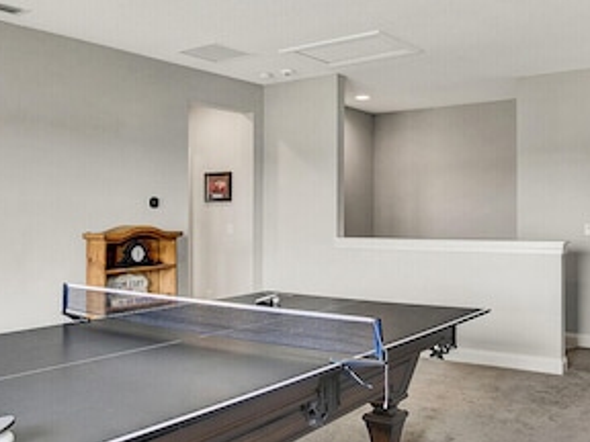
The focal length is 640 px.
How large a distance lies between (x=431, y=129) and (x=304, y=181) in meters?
2.50

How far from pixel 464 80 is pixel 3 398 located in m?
5.50

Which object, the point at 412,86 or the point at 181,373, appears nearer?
the point at 181,373

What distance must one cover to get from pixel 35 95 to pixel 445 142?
4.99 m

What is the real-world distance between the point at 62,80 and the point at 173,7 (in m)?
1.27

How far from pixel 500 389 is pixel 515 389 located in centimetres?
10

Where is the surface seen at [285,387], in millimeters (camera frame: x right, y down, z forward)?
(-23, 507, 1932)

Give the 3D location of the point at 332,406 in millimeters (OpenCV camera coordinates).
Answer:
(138, 648, 2212)

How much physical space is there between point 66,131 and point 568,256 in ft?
14.7

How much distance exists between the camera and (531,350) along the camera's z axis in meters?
4.89

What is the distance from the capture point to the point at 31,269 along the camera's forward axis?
15.5 ft

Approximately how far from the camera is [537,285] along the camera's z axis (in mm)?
4876

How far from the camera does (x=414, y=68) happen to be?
19.0ft

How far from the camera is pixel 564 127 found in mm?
5813

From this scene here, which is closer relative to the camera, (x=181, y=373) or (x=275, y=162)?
(x=181, y=373)

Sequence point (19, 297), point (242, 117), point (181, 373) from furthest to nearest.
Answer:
point (242, 117) → point (19, 297) → point (181, 373)

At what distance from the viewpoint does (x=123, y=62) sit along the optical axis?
5.36 m

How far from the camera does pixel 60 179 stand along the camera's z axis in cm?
491

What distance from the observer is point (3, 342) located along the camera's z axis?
250 centimetres

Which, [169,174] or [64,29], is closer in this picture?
[64,29]

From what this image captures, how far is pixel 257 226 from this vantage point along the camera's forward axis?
6.69m

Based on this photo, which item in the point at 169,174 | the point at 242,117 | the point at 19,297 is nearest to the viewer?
the point at 19,297

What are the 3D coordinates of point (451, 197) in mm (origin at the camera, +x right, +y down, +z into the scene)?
(2004, -299, 7949)
